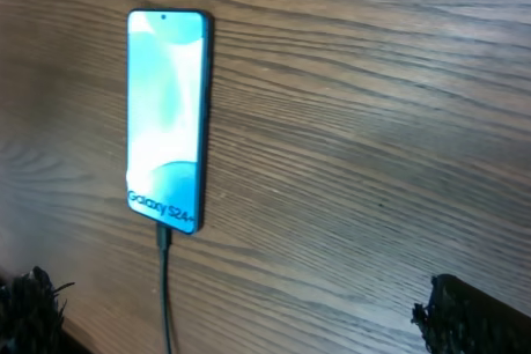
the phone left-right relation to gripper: left
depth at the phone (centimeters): 26.8
